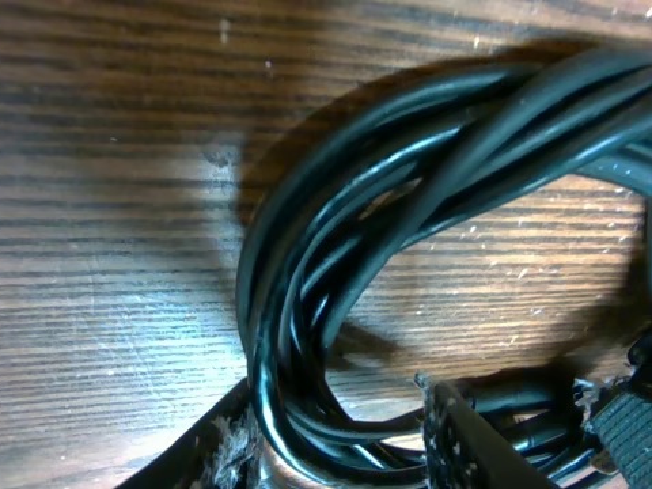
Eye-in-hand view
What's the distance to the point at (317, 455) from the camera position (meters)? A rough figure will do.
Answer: 0.10 meters
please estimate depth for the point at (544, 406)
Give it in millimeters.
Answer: 133 millimeters
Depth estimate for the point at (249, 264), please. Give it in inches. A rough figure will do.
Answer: 3 inches
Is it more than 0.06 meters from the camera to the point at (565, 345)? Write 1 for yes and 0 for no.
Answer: 1
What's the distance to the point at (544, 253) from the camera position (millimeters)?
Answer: 95 millimeters
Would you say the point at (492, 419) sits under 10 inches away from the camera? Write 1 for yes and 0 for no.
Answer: 1
